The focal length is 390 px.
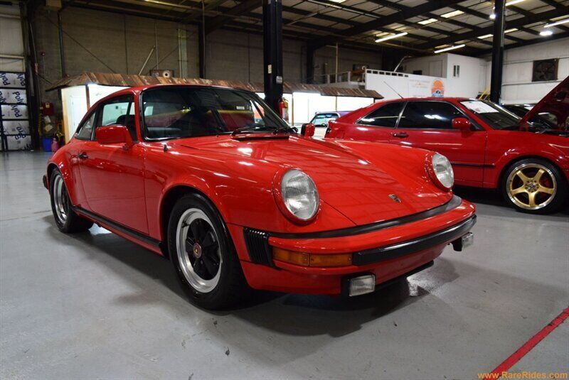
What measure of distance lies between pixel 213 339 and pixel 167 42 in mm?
17021

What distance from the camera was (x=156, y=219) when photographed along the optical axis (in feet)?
7.05

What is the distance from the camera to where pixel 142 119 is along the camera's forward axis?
7.72 ft

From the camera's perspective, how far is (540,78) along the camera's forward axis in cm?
2430

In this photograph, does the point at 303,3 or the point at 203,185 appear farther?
the point at 303,3

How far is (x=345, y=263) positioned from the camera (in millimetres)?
1496

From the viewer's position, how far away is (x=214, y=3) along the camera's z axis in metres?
14.8

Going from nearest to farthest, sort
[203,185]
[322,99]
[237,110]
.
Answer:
1. [203,185]
2. [237,110]
3. [322,99]

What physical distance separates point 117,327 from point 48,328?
32 centimetres

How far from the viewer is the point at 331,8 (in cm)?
1631

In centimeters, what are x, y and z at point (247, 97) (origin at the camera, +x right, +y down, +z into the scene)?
(-28, -68, 287)

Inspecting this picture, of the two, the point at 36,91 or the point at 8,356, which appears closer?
the point at 8,356

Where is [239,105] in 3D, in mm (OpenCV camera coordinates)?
(-318, -595, 2732)

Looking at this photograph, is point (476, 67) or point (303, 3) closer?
point (303, 3)

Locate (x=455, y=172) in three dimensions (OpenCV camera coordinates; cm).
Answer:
(193, -20, 439)

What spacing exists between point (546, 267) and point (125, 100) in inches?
116

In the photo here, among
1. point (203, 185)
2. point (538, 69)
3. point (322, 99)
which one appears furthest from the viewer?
point (538, 69)

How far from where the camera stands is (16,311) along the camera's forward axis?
197 centimetres

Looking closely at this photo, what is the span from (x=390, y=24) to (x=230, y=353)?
63.8 feet

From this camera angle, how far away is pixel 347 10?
16.6m

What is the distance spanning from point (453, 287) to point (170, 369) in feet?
5.12

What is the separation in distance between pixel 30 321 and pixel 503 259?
2803 mm

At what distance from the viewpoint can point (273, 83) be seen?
8.38 m
